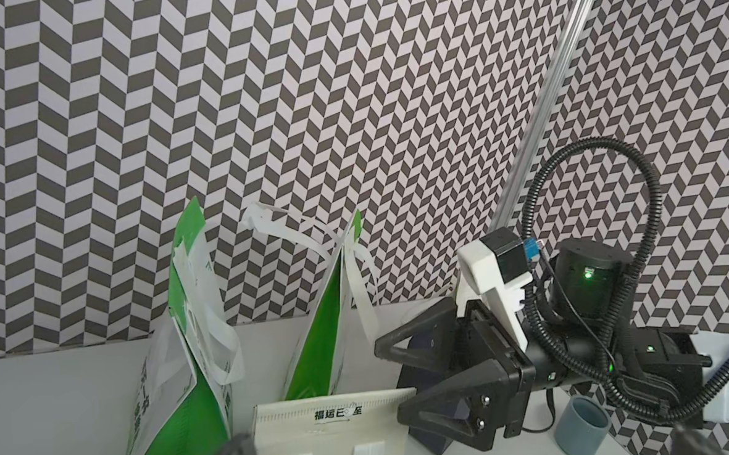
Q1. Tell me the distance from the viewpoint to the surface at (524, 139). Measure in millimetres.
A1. Looking through the camera, the surface at (524, 139) is about 901mm away.

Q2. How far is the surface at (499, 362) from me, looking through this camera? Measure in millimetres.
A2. The estimated depth of the surface at (499, 362) from the camera is 298mm.

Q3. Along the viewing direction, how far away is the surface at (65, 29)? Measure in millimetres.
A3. Relative to the camera, the surface at (65, 29) sits at a depth of 489mm.

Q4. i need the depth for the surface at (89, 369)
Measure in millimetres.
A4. Relative to the camera, the surface at (89, 369) sits at a depth of 622mm.

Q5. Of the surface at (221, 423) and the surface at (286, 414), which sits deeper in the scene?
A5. Of the surface at (221, 423) and the surface at (286, 414), the one with the larger depth is the surface at (221, 423).

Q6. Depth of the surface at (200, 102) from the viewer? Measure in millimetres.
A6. In this image, the depth of the surface at (200, 102) is roughly 573mm.

